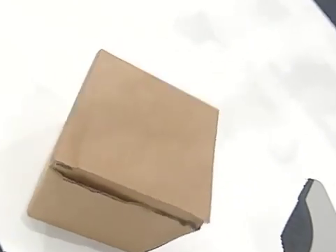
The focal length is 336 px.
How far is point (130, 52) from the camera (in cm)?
31.0
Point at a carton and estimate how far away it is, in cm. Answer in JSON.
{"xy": [132, 156], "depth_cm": 16.0}
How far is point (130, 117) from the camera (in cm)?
16.9
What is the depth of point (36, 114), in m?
0.248
